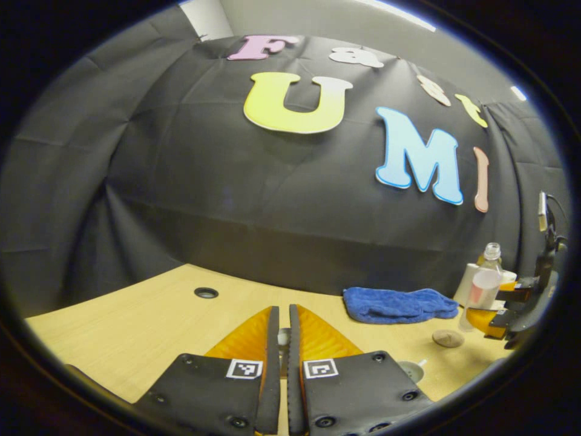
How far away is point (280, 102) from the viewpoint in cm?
52.7

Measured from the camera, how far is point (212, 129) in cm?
51.9

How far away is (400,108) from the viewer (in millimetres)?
504

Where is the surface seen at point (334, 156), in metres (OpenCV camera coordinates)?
(0.128, -0.199, 0.518)

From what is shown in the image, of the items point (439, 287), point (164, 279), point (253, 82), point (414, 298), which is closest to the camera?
point (164, 279)

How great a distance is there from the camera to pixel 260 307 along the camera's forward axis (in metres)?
0.377

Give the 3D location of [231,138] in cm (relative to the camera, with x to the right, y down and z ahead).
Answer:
(-17.6, -27.5, 52.2)

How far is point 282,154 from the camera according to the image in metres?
0.529

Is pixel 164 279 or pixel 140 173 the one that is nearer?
pixel 164 279

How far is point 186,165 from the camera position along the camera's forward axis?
517 mm

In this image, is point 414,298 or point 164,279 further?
point 414,298

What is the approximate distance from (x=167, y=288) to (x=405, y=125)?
86.9 cm

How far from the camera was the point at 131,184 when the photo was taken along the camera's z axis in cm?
49.6

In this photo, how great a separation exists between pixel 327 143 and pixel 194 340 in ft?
1.990

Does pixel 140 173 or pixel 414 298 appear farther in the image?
pixel 140 173

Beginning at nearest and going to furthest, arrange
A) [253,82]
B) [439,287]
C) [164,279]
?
[164,279]
[439,287]
[253,82]

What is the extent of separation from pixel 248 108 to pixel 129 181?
0.498 m

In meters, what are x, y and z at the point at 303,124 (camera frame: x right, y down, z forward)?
(0.041, -0.316, 0.516)

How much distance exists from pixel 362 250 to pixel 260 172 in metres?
0.378

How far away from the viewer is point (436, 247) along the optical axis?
0.484m

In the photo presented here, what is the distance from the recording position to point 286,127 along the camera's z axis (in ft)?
1.703

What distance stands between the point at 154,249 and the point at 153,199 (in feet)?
0.618

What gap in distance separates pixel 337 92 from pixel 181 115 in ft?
1.796
